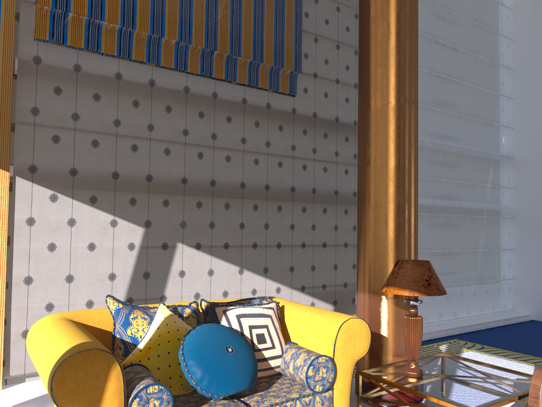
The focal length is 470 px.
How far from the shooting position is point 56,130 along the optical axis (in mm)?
3937

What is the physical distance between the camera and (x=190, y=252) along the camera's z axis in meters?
4.60

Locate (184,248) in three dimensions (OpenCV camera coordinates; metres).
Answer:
(-0.94, 0.39, 4.57)

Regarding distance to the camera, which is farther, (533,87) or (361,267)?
(533,87)

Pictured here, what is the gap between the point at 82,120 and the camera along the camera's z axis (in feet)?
13.3

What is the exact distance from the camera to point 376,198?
3.76 metres

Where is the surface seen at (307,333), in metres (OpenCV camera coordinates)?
(0.17, 0.80, 3.01)

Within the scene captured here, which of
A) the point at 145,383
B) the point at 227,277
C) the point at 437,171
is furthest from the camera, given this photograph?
the point at 437,171

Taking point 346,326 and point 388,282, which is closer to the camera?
point 346,326

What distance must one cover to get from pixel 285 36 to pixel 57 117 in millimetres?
2535

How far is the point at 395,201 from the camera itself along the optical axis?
146 inches

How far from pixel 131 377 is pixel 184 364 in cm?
27

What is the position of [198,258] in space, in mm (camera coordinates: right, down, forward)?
(-820, 493, 4645)

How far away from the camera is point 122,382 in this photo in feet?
6.92

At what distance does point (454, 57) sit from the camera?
273 inches

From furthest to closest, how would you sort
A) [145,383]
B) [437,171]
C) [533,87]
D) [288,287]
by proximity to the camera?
[533,87] → [437,171] → [288,287] → [145,383]

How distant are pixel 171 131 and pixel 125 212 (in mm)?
902

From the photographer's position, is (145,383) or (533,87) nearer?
(145,383)

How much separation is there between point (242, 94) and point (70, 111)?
1747 millimetres

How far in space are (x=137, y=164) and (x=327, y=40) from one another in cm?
285

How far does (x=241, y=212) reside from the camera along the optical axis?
4.94 meters

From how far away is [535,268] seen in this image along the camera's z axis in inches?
294

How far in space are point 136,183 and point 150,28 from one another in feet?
4.63
